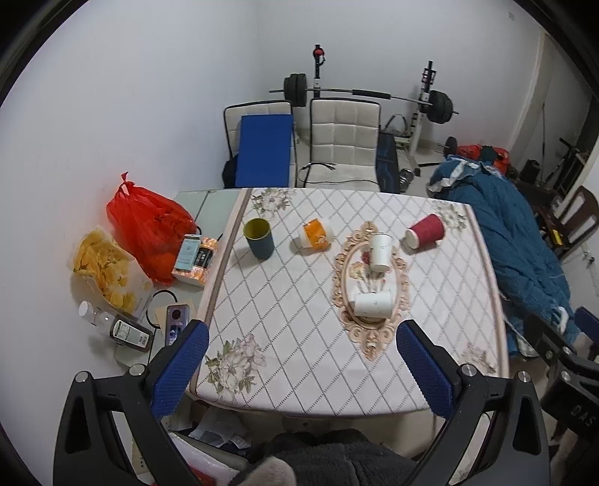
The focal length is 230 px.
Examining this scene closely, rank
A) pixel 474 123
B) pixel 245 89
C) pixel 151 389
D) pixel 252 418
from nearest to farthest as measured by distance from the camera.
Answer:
1. pixel 151 389
2. pixel 252 418
3. pixel 245 89
4. pixel 474 123

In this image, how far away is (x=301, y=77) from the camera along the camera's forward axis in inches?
58.65

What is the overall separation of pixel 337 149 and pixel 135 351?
1385 millimetres

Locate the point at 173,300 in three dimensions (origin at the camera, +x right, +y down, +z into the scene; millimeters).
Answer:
(-370, 135, 585)

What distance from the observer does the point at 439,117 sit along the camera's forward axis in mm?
1494

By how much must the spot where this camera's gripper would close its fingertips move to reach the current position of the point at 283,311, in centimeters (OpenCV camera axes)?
(-4.3, 10.8, 42.7)

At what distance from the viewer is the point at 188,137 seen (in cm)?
83.0

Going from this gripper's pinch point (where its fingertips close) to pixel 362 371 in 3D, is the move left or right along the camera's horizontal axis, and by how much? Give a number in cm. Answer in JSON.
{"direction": "right", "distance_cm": 14.0}

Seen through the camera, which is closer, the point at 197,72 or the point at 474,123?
the point at 197,72

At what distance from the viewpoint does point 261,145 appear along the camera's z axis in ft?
3.716

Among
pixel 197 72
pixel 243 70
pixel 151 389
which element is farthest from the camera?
pixel 243 70

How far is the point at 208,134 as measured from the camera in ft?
3.275

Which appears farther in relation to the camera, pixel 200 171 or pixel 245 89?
pixel 245 89

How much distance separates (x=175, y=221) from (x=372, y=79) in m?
2.099

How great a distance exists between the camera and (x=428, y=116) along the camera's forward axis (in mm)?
1606

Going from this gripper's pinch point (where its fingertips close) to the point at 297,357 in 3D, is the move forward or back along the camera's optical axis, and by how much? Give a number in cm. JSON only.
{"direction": "forward", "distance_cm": 36.3}

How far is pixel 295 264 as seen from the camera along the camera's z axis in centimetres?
62.9

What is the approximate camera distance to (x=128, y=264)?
486mm

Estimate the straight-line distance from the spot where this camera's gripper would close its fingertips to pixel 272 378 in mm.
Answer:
426

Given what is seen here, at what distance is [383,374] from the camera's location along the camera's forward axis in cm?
45.7

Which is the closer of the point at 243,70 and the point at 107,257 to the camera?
the point at 107,257

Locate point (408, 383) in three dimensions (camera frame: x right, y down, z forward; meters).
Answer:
(0.252, 0.306, 0.436)

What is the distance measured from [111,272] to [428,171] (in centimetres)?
248.6

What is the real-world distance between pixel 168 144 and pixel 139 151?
0.168 meters

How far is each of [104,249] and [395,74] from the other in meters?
2.404

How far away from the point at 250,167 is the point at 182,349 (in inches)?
47.60

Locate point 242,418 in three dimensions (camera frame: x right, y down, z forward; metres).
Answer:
(-0.307, 0.868, 0.951)
